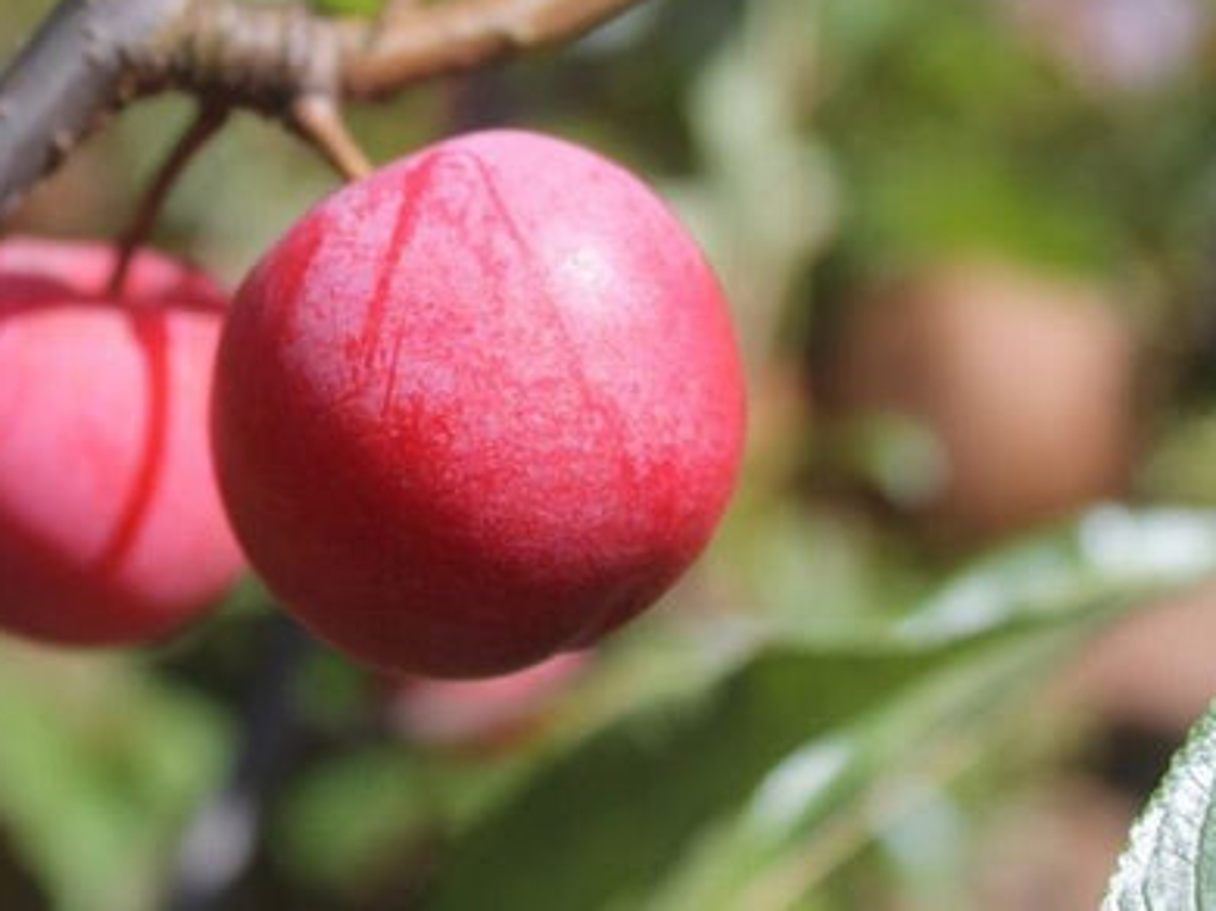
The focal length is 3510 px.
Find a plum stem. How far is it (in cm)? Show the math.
Pixel: (163, 191)
Edges: (107, 294), (213, 104)
Apparent span = sqrt((213 - 107)^2 + (294 - 104)^2) = 218 px
True span ≈ 1.9 cm
Distance = focal length * true span / apparent span = 3510 * 1.9 / 218 = 30.6 cm
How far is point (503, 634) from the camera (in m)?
0.271
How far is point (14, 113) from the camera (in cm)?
28.4
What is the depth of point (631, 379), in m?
0.267
